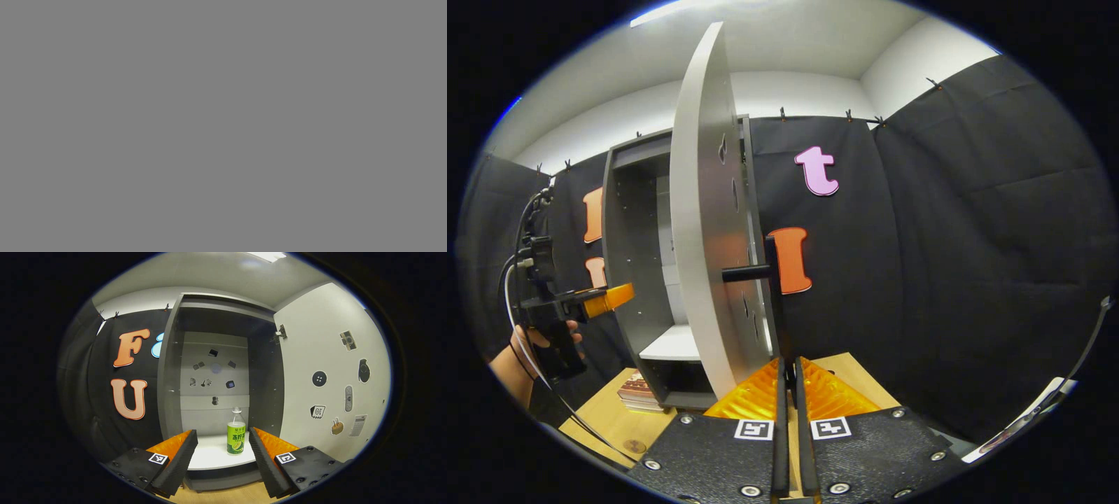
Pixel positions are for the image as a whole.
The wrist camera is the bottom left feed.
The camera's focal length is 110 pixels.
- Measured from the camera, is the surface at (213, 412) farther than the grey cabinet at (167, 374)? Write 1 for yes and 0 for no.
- 1
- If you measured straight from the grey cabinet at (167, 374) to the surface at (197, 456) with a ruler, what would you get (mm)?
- roughly 339 millimeters
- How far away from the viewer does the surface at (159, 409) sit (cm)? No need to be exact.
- It's roughly 21 centimeters from the lens.
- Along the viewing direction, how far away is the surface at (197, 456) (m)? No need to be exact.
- Somewhere near 0.30 meters.
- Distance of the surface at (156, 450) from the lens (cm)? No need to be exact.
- It's roughly 8 centimeters from the lens.
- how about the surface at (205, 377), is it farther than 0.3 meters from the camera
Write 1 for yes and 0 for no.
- 1
